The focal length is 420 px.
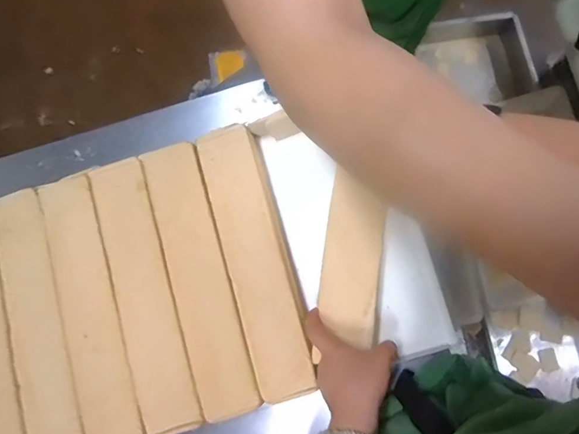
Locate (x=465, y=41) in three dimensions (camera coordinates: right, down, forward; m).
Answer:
(0.640, -0.638, 1.477)

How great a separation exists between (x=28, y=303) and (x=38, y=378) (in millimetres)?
93

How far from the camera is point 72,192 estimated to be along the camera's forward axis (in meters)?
0.593

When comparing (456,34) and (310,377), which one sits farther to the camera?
(456,34)

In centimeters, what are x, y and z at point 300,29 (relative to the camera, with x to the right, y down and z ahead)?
(0.6, -9.9, 22.2)

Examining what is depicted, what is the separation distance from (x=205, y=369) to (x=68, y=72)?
4.455 feet

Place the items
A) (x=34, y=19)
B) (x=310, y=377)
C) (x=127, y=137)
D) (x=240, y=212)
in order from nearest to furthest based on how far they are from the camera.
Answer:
(x=310, y=377), (x=240, y=212), (x=127, y=137), (x=34, y=19)

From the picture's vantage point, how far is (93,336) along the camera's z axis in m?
0.560

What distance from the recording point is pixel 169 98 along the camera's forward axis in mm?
1639

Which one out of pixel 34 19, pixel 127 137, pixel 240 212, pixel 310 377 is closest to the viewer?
pixel 310 377

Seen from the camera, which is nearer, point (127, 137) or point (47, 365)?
point (47, 365)

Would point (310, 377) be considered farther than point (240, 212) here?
No

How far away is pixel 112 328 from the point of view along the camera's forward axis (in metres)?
0.558

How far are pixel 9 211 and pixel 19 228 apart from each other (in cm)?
2.8

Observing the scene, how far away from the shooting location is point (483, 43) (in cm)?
146.9

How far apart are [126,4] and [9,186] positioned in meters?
1.065

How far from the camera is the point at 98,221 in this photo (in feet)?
1.926

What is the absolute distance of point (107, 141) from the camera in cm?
64.9

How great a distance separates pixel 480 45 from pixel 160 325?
1.467 meters

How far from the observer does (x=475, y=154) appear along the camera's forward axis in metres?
0.177

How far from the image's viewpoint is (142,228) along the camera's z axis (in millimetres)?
576

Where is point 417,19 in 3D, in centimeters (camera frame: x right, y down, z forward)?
(22.5, -34.6, 71.8)

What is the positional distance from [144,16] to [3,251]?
116.6cm
